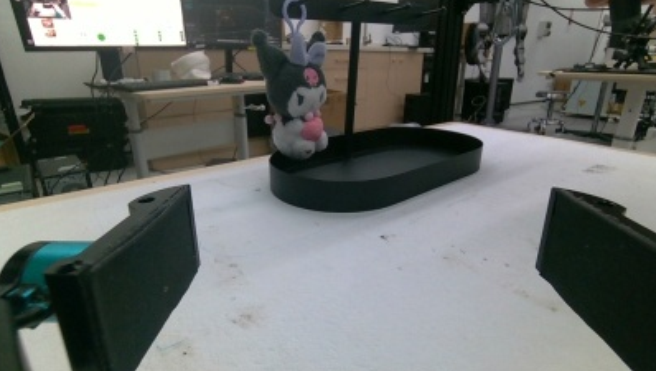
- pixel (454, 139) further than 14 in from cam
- yes
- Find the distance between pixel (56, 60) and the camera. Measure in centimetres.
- 249.7 cm
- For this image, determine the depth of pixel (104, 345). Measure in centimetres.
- 5.9 cm
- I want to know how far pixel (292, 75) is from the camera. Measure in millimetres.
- 352 mm
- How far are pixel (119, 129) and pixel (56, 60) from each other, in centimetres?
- 72.0 cm
